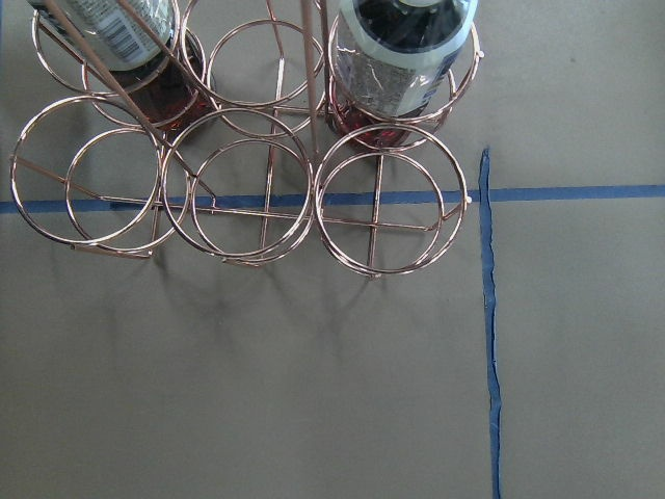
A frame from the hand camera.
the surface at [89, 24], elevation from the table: 15.2 cm
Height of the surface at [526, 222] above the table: 0.0 cm
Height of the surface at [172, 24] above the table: 11.0 cm
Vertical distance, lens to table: 38.3 cm
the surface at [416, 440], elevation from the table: 0.0 cm
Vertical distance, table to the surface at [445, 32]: 18.0 cm
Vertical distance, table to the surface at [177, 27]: 11.3 cm
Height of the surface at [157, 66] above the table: 10.1 cm
